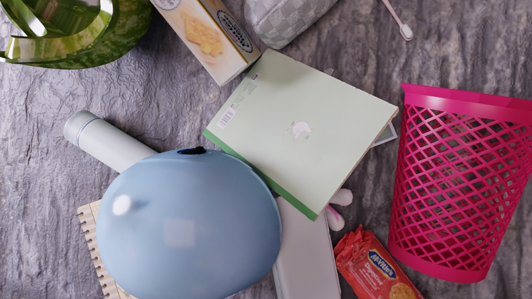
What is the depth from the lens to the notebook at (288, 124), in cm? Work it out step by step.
Opposite edges: (242, 79), (356, 166)
Physical span across the line of sight ≈ 20.8 cm
Span in pixels = √((356 − 242)² + (166 − 79)²) = 143 px
Focal length ≈ 380 px
Distance = focal length × physical span ÷ span in pixels = 380 × 20.8 ÷ 143 = 55.3 cm
